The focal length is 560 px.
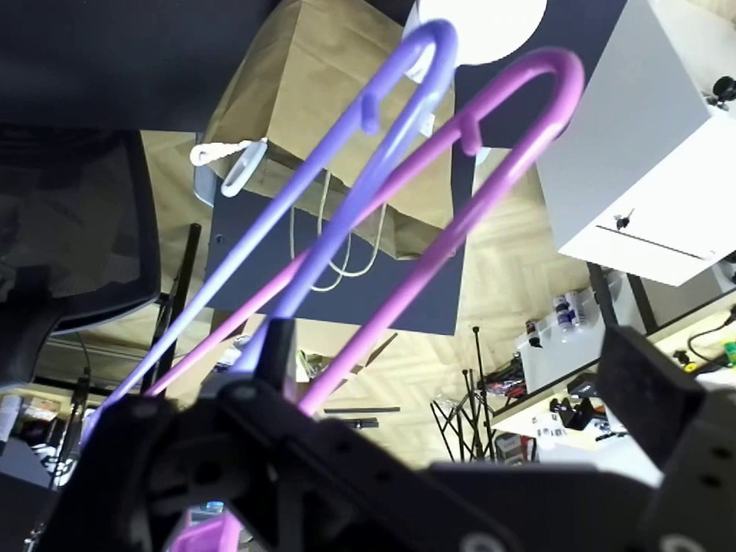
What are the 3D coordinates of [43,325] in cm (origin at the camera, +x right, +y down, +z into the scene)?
(-48.3, 7.4, 81.6)

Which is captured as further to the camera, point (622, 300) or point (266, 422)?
point (622, 300)

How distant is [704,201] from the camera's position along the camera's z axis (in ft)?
4.357

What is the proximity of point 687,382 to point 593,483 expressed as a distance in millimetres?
50

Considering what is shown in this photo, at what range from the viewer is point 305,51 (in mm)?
621

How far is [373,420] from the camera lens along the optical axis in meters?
3.844

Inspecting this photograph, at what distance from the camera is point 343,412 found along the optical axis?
3.744 meters

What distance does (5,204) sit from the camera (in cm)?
99.5

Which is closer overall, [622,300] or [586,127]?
[586,127]

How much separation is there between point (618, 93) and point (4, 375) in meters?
1.401

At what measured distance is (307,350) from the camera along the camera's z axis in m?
2.168

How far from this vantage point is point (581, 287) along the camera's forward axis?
8.501ft

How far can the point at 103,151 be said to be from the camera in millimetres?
992

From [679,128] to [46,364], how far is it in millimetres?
1853

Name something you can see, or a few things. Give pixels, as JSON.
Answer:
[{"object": "magenta-pink clothes hanger", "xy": [405, 290]}]

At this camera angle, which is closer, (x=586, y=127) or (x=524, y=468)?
(x=524, y=468)

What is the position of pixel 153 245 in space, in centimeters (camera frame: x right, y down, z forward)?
(-35.7, -5.0, 92.2)

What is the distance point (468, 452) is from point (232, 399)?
12.121ft
